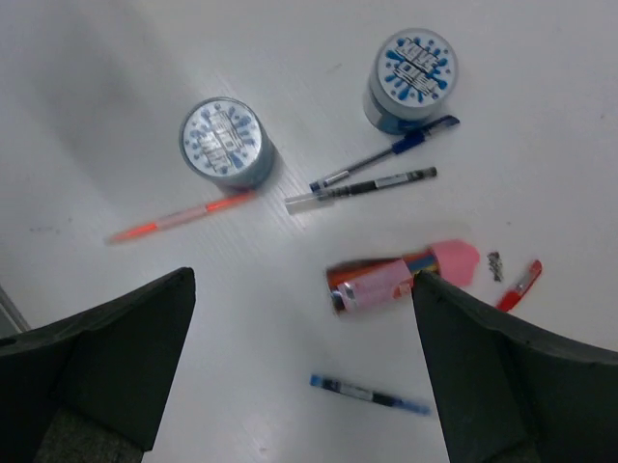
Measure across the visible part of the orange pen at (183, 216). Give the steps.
Physical span ~ 14.3 cm
Endpoints: (108, 241), (254, 193)
Span in pixels = sqrt((254 - 108)**2 + (241 - 193)**2) = 154 px
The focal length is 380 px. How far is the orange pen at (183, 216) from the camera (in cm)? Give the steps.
Depth = focal length * physical span / span in pixels = 380 * 14.3 / 154 = 35.3 cm
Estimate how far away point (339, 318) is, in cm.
34.9
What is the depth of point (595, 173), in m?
0.35
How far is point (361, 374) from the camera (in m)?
0.35
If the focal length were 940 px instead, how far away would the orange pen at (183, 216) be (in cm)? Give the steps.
Depth = focal length * physical span / span in pixels = 940 * 14.3 / 154 = 87.3 cm
